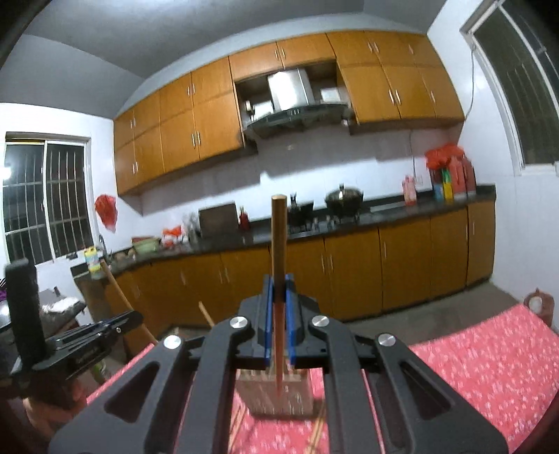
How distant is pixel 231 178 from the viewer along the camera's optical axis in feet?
6.78

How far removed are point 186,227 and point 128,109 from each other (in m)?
1.63

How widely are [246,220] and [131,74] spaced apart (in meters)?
2.11

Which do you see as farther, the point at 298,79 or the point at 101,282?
the point at 298,79

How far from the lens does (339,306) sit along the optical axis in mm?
1473

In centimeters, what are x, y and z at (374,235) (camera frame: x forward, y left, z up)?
(134.4, -64.4, -5.1)

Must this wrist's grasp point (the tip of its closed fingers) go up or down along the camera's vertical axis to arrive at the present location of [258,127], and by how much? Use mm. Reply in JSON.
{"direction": "up", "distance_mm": 826}

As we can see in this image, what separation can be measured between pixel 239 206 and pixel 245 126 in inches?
30.68

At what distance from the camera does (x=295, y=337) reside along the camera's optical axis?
0.07 meters

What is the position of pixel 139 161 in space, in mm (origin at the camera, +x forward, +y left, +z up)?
(1825, 1458, 690)

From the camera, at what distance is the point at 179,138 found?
5.571ft

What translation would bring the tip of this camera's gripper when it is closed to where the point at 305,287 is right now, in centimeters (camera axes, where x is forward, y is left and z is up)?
(136.0, -19.2, -39.3)

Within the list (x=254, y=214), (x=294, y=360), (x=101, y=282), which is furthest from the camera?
(x=254, y=214)

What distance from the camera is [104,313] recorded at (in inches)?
44.32

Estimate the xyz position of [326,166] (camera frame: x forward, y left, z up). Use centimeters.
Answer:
(188.1, -43.3, 56.0)

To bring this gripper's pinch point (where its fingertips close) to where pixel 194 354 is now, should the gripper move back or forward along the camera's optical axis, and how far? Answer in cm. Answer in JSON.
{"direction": "back", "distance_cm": 6.4}

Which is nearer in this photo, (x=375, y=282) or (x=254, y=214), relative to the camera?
(x=375, y=282)

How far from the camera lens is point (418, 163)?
5.574 ft

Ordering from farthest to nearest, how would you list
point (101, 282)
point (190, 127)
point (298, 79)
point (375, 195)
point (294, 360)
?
point (375, 195), point (190, 127), point (298, 79), point (101, 282), point (294, 360)

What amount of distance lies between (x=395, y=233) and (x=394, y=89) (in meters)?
1.20

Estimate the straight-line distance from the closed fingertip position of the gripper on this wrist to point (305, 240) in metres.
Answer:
1.32

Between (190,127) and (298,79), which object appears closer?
(298,79)

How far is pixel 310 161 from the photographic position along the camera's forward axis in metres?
1.90

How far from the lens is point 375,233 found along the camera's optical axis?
1.34 meters

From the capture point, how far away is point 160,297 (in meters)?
1.74

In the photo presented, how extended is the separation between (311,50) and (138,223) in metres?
2.67

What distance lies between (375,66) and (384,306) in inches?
77.27
